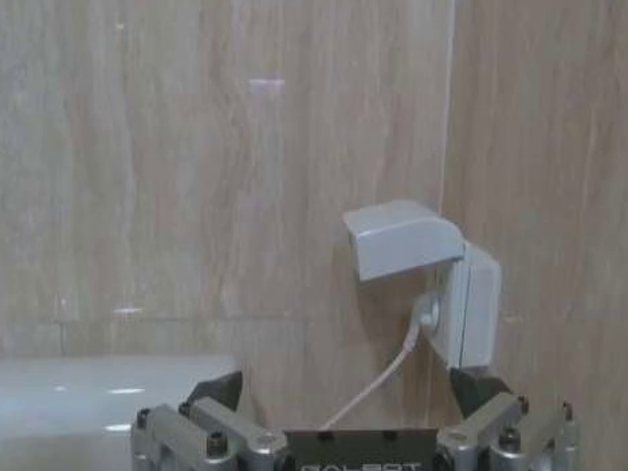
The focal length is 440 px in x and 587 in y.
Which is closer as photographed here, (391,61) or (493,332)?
(493,332)

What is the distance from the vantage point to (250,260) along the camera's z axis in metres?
0.553

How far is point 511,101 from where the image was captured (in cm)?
42.6

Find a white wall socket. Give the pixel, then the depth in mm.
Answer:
(478,307), 446 mm

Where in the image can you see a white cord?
(375, 387)

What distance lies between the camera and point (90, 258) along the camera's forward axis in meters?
0.523

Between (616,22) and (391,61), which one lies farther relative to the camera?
(391,61)

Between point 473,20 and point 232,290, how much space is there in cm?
37.9

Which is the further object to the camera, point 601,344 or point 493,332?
point 493,332

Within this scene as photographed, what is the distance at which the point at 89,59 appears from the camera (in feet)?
1.621

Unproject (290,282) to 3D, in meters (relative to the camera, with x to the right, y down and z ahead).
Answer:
(-0.029, 0.046, 0.564)

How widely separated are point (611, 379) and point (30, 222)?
0.584m

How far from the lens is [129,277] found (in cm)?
53.3

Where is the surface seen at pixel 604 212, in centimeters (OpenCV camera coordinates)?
(21.4, -1.3, 30.9)

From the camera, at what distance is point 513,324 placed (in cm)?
41.9

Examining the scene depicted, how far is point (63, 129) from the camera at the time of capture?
0.500 meters

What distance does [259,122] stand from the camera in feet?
1.729

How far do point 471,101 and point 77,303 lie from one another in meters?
0.502

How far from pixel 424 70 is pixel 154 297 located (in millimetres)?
391
